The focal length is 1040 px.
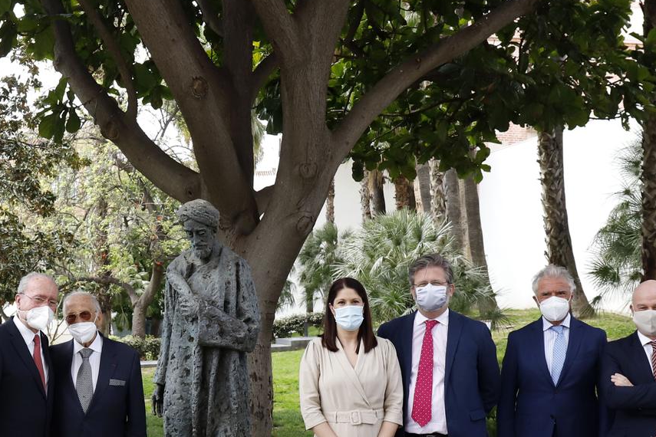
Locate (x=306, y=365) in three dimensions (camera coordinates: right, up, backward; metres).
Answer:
(-0.13, -0.88, -6.16)

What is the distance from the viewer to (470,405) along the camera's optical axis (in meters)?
6.14

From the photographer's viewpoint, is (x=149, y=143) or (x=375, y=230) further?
(x=375, y=230)

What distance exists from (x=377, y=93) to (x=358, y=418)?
3.56 meters

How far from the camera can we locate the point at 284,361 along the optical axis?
25.0 m

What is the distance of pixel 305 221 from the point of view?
8347 millimetres

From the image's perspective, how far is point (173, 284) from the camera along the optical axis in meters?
6.56

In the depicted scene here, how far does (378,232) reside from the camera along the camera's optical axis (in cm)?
1824

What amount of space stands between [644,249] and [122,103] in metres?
7.12

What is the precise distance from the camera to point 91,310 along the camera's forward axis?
19.6 ft

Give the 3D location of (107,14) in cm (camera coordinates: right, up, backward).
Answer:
(-202, 187, -952)

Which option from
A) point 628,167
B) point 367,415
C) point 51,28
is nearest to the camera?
point 367,415

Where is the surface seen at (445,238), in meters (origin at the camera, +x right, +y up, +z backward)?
(1.92, -0.35, -17.83)

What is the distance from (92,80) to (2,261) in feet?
27.3

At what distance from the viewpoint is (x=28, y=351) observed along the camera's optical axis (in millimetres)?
5719

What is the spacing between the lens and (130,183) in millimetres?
28089

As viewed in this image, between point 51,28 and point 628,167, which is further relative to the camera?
point 628,167

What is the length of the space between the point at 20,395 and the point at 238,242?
3129 millimetres

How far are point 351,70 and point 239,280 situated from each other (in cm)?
590

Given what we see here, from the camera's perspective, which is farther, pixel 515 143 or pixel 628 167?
pixel 515 143

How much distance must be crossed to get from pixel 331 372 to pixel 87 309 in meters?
1.47

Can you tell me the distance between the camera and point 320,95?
822 cm

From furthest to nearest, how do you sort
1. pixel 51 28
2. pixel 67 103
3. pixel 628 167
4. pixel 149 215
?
1. pixel 149 215
2. pixel 628 167
3. pixel 67 103
4. pixel 51 28
